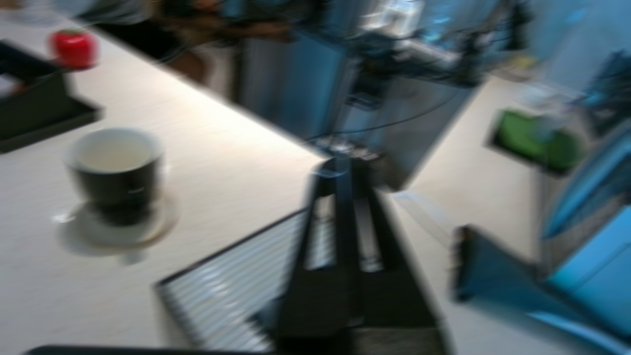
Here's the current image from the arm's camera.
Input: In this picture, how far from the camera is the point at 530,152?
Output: 69.1 centimetres
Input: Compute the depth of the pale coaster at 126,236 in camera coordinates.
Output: 39.6 centimetres
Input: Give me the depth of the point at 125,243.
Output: 38.8 centimetres
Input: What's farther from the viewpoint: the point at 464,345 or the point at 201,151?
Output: The point at 201,151
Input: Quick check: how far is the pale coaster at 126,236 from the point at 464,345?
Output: 41.4 centimetres
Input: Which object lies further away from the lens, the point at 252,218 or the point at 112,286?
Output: The point at 252,218
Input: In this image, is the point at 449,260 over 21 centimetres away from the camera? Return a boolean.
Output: True
